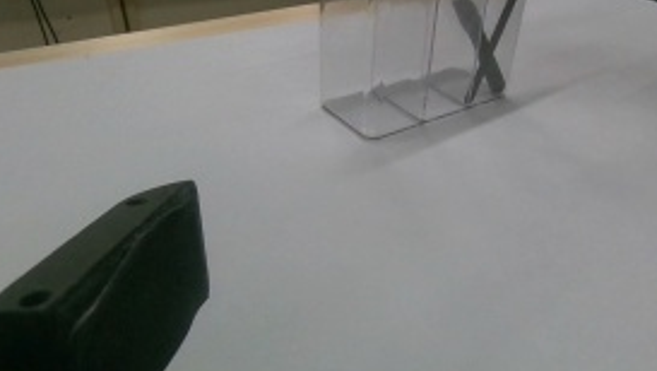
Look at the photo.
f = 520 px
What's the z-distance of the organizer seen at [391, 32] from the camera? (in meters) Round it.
0.28 m
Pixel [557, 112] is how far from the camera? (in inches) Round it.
14 in
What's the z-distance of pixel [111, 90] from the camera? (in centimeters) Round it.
36 cm
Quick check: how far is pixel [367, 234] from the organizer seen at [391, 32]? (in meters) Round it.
0.11 m
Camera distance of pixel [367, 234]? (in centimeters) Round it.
25 cm
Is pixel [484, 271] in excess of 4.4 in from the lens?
yes
